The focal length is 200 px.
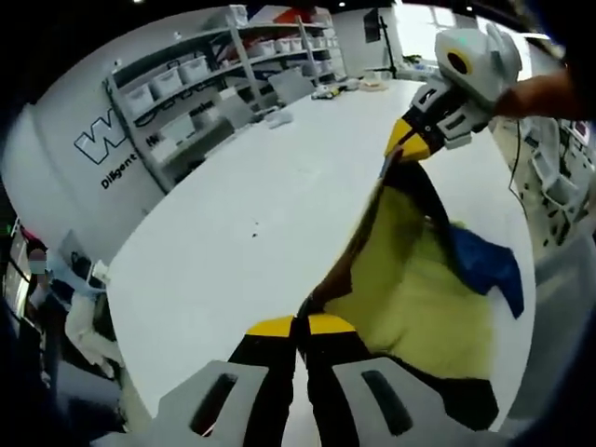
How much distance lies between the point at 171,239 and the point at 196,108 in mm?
2413

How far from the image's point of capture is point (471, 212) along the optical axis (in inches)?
11.51

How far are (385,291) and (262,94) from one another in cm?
274.6

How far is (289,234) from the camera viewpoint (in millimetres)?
384

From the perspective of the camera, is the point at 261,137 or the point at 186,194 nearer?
the point at 186,194

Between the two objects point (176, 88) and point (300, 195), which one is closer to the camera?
point (300, 195)

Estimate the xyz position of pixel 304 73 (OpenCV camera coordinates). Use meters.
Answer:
(0.057, -2.829, 2.949)

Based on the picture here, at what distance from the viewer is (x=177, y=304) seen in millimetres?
330

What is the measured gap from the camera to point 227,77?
7.078 ft

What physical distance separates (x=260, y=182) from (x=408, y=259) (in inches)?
17.03

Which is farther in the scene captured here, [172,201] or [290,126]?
[290,126]

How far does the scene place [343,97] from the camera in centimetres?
102.5

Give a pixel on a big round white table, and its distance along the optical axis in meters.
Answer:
(251, 205), 0.480 meters

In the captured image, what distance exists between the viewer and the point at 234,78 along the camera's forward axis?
7.349 ft

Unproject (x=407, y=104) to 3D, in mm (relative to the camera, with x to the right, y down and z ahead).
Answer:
(533, -598, 764)

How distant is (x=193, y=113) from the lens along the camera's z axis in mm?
2003

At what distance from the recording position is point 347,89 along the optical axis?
3.699ft

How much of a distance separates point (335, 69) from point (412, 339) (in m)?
4.925
